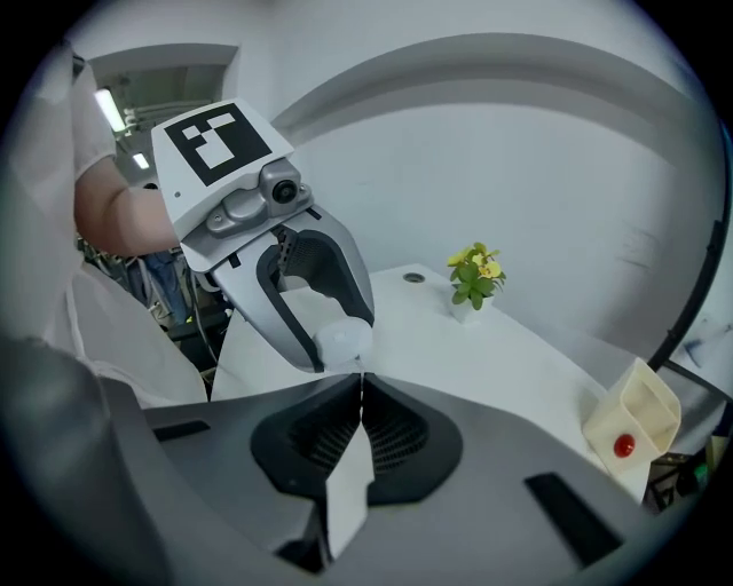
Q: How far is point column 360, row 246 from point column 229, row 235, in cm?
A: 81.8
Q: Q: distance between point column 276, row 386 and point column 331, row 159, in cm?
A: 96.4
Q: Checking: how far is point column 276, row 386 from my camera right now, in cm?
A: 22.5
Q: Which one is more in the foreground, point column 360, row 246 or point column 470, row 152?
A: point column 470, row 152
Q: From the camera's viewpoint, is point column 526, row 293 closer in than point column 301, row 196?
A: nope
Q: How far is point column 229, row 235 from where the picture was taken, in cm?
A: 9.1
